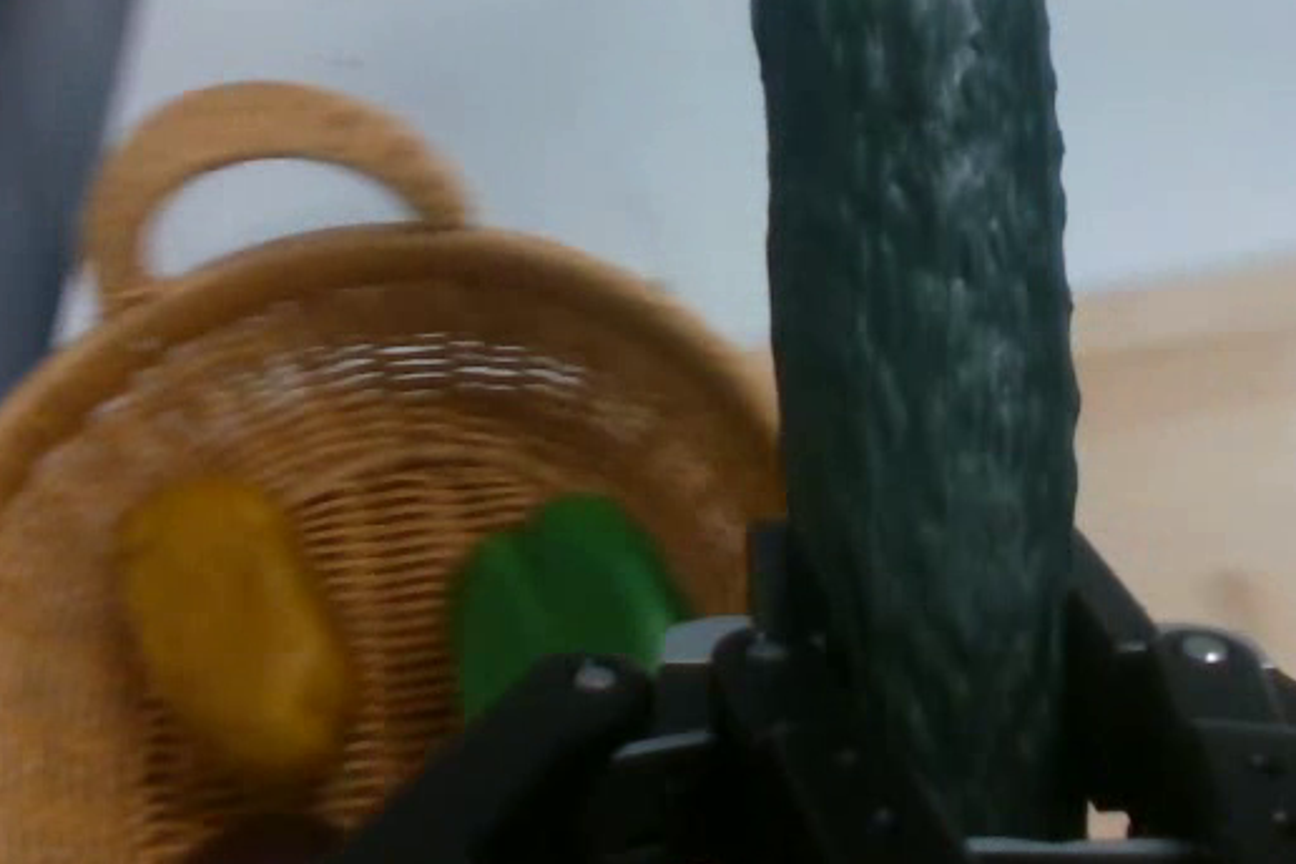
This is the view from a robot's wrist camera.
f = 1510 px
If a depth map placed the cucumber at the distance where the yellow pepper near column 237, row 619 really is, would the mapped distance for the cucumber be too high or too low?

Too high.

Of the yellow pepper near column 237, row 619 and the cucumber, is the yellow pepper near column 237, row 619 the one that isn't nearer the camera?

Yes.

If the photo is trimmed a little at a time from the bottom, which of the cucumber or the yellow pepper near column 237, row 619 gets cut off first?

The yellow pepper.

